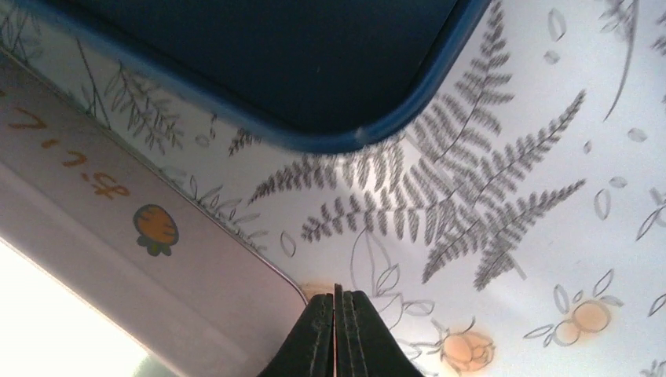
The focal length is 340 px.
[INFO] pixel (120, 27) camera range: 0.11 m
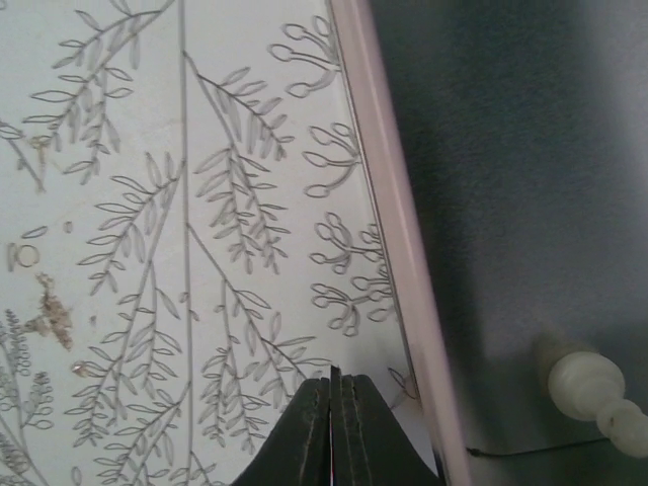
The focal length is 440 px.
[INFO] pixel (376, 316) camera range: 0.11 m
